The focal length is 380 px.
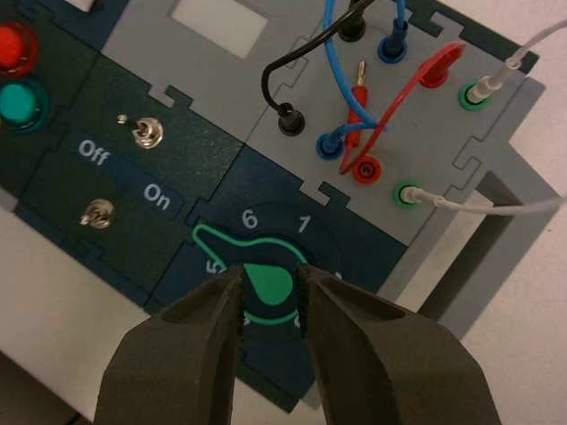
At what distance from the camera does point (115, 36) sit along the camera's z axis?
203mm

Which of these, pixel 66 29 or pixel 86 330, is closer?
pixel 66 29

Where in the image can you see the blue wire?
(335, 69)

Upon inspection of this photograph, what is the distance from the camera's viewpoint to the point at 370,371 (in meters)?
0.075

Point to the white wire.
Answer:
(497, 211)

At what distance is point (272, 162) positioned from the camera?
0.652 ft

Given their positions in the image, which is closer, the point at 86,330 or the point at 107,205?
the point at 107,205

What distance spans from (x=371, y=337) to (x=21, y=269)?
329 millimetres

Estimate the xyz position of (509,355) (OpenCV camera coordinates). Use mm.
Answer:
(156, 100, 278)

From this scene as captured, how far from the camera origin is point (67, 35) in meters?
0.204

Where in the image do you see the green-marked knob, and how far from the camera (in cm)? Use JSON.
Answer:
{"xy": [268, 281], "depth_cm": 17.9}

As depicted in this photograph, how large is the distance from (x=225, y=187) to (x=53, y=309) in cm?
21.4

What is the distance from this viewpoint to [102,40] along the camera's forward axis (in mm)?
203

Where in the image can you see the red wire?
[398,97]

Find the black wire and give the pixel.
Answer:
[310, 47]

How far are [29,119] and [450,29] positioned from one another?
0.229 meters

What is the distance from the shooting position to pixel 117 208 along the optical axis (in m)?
0.206

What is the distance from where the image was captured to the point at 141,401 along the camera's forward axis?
66 mm

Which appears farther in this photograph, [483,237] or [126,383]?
[483,237]

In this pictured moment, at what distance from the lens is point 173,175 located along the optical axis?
0.664 ft

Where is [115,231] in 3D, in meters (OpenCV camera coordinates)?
(-0.095, 0.011, 0.206)

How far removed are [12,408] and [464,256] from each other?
0.515 m
